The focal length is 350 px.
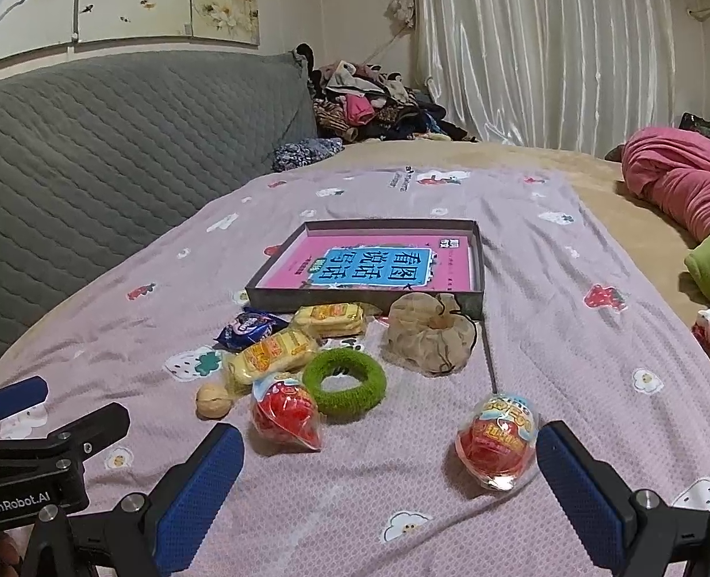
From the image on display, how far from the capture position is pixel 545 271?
0.45 m

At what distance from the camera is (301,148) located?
55.53 inches

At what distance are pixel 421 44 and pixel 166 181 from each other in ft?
7.41

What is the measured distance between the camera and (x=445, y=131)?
2.12m

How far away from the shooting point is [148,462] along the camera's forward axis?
0.808ft

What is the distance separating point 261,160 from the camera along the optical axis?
1.34 m

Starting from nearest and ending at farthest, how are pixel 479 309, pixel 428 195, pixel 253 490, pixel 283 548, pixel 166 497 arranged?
pixel 166 497 → pixel 283 548 → pixel 253 490 → pixel 479 309 → pixel 428 195

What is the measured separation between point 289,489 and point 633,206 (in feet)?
3.23

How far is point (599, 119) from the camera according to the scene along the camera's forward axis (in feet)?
6.75

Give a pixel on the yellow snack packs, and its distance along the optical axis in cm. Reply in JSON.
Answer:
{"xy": [330, 321], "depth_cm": 38.3}

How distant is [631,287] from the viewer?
1.269 ft

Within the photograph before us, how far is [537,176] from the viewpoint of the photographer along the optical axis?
0.90 m

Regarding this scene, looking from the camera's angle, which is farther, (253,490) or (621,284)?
(621,284)

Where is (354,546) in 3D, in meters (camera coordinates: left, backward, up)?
(0.005, -0.177, -0.159)

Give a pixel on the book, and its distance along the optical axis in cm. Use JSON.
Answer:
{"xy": [373, 266], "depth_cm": 51.7}

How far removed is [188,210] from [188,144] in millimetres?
220

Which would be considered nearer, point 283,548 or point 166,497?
point 166,497

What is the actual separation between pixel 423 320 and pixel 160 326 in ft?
1.17

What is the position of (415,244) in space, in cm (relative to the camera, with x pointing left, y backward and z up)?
(-9.6, -56.4, 7.1)
